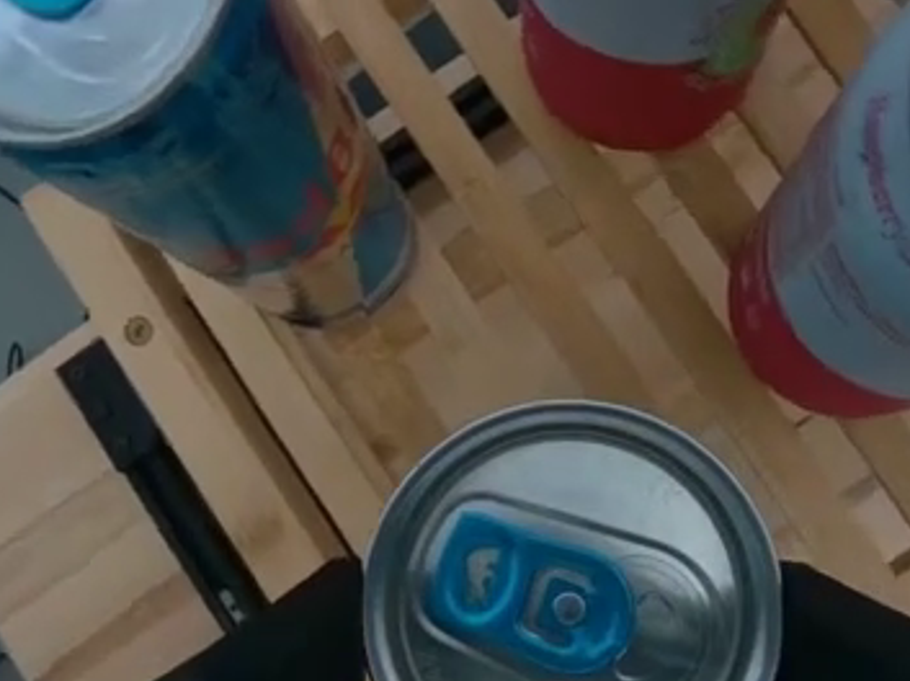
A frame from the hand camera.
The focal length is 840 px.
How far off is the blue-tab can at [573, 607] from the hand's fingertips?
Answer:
6 millimetres
